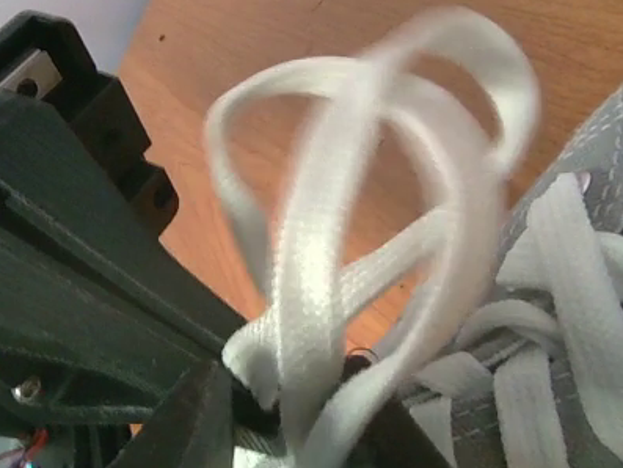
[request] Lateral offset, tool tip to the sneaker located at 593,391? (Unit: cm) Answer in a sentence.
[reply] It comes to 4.5 cm right.
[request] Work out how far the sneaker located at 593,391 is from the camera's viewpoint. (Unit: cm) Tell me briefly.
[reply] 8.8 cm from the camera.
